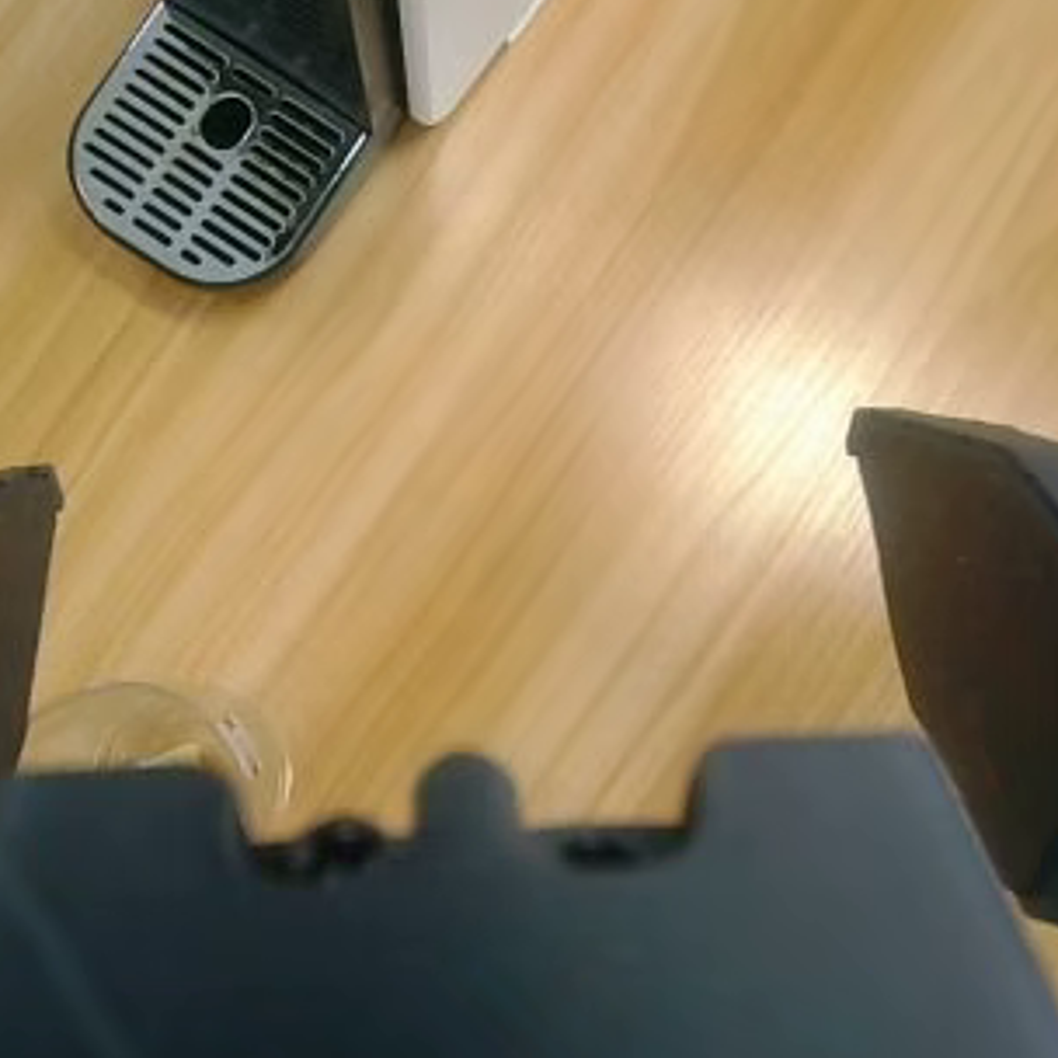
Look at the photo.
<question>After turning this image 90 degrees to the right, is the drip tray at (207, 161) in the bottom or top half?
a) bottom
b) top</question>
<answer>b) top</answer>
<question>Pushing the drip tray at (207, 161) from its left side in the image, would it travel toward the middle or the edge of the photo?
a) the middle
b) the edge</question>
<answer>a) the middle</answer>
